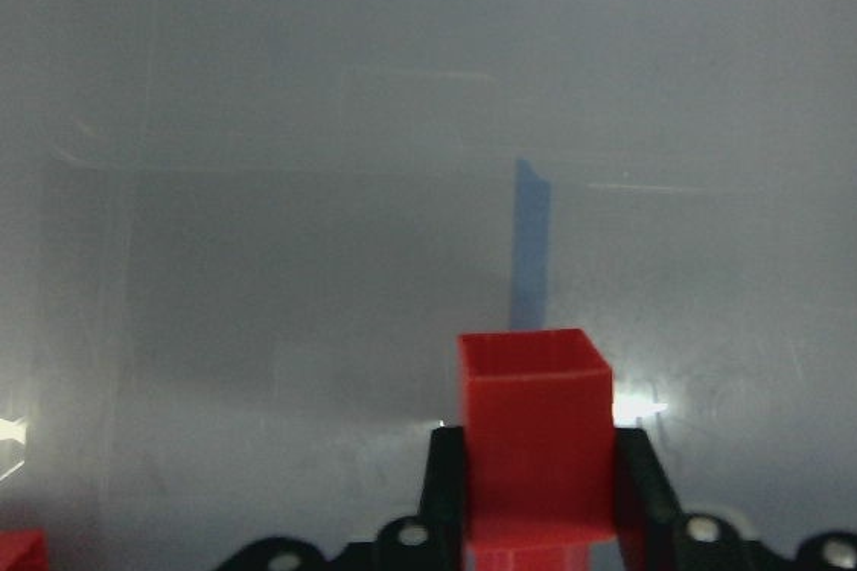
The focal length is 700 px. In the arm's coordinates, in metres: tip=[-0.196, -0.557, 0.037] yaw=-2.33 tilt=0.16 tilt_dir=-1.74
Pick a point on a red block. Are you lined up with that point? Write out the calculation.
Red block: at (539, 433)
Where the gripper would land: (545, 464)
Gap right in the picture ~ -0.005 m
Gap up in the picture ~ 0.012 m
Picture right, in the arm's axes = (cos(yaw), sin(yaw)) = (cos(-2.33), sin(-2.33)) = (-0.688, -0.725)
Picture up, in the arm's axes = (-sin(yaw), cos(yaw)) = (0.725, -0.688)
Move = gap right * picture right + gap up * picture up = -0.005 * (-0.688, -0.725) + 0.012 * (0.725, -0.688) = (0.012, -0.005) m
Goal = tip + move = (-0.196, -0.557) + (0.012, -0.005) = (-0.184, -0.562) m
Length of the move = sqrt(0.012**2 + (-0.005)**2) = 0.013 m
Lined up (within 0.02 m)? 0.013 < 0.02, so yes
